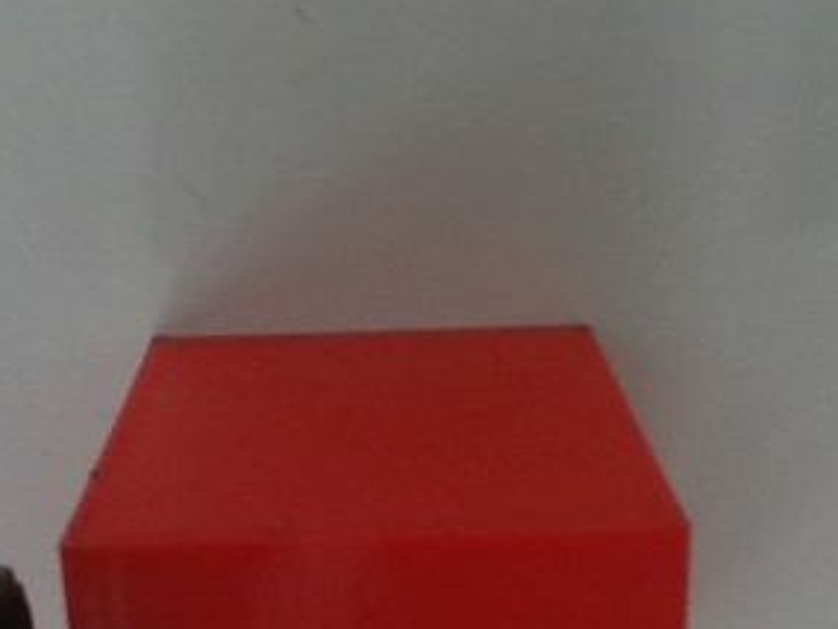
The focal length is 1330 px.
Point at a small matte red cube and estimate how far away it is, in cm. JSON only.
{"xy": [380, 536], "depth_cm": 10.3}
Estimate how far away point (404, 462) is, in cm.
11.6
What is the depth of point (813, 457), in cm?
15.4
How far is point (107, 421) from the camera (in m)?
0.15
